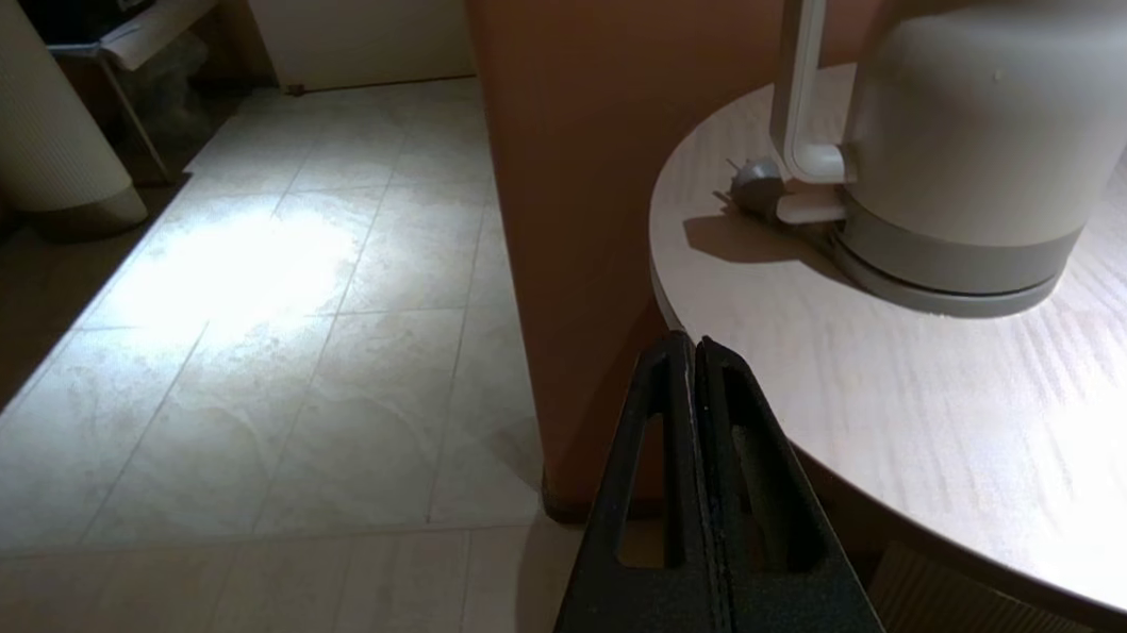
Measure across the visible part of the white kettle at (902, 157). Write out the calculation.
True size ≈ 16.9 cm
Edges: (781, 157), (1119, 157)
Apparent size = 1119 − 781 = 338 px
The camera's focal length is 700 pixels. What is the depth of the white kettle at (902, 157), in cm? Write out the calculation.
Distance from the camera = focal length × true size ÷ apparent size = 700 × 16.9 ÷ 338 = 35.0 cm
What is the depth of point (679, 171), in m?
0.534
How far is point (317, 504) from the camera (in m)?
1.300
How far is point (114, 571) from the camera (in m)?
1.222
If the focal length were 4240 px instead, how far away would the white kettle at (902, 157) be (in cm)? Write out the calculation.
Distance from the camera = focal length × true size ÷ apparent size = 4240 × 16.9 ÷ 338 = 212.0 cm
